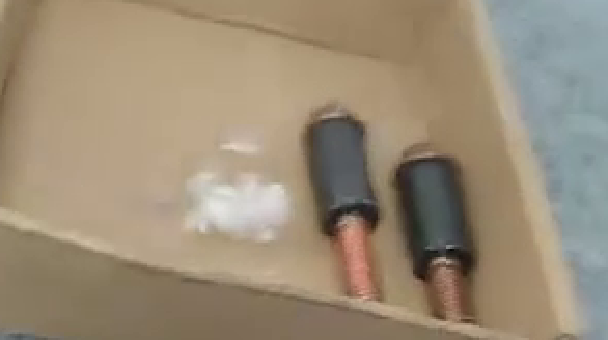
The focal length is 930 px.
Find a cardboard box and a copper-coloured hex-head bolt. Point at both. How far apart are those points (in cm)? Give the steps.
Cardboard box: at (148, 25), depth ≈ 33.6 cm
Copper-coloured hex-head bolt: at (337, 137), depth ≈ 29.0 cm
Difference in the image plane ≈ 7.8 cm
Depth difference = 33.6 - 29.0 = 4.6 cm
Straight-line distance = sqrt(difference in the image plane^2 + depth difference^2) = sqrt(7.8^2 + 4.6^2) = 9.1 cm
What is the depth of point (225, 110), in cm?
31.3
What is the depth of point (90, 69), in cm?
31.3
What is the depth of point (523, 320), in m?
0.246
